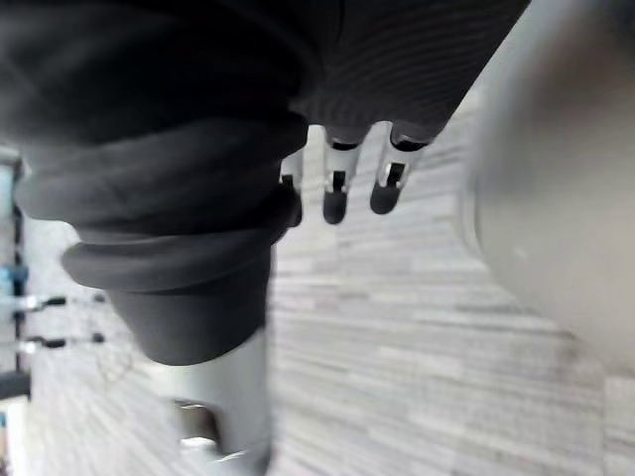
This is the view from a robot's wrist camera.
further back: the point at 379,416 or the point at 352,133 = point at 379,416
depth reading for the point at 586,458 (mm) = 457
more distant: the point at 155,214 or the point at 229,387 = point at 229,387
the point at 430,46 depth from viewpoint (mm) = 71
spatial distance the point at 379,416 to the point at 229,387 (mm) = 730
